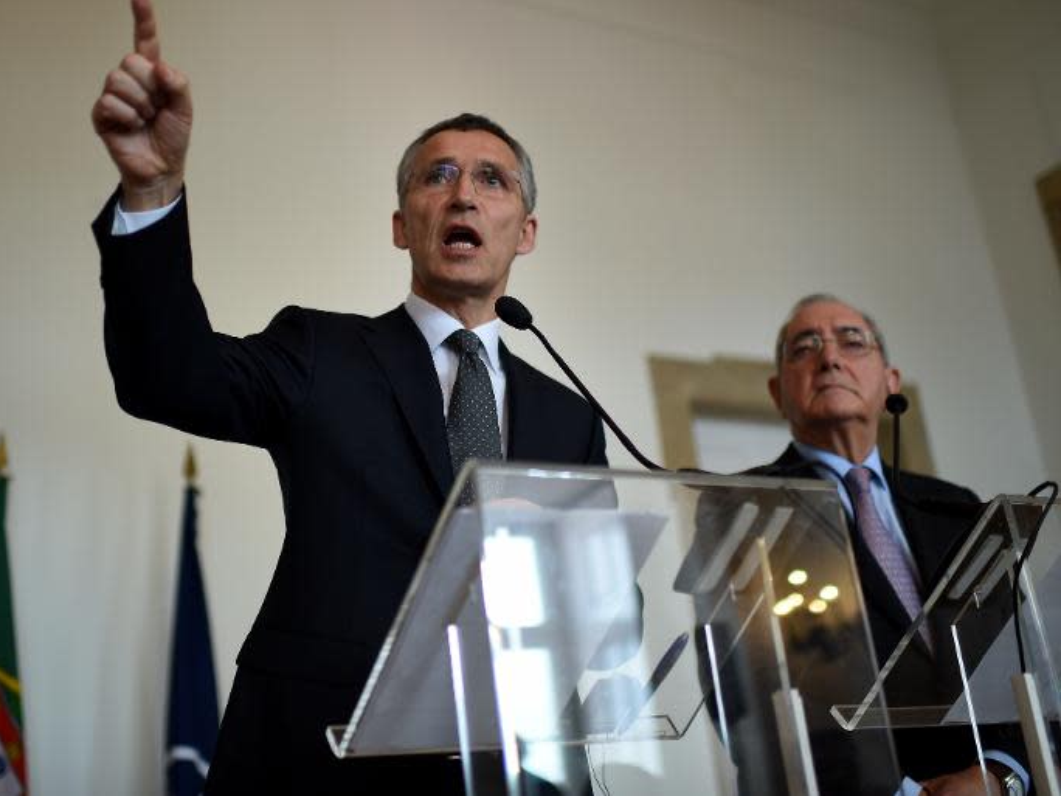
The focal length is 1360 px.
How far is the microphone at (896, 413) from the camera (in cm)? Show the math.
Edges: (897, 392), (897, 487)
Physical size across the line of sight ~ 17.9 cm
Size in the image = 487 - 392 = 95 px
Distance from the camera = focal length * physical size / size in the image = 1360 * 17.9 / 95 = 256.3 cm
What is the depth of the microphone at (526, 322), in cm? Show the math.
Edges: (499, 298), (664, 470)
Physical size across the line of sight ~ 36.3 cm
Size in the image = sqrt((664 - 499)**2 + (470 - 298)**2) = 238 px
Distance from the camera = focal length * physical size / size in the image = 1360 * 36.3 / 238 = 207.4 cm
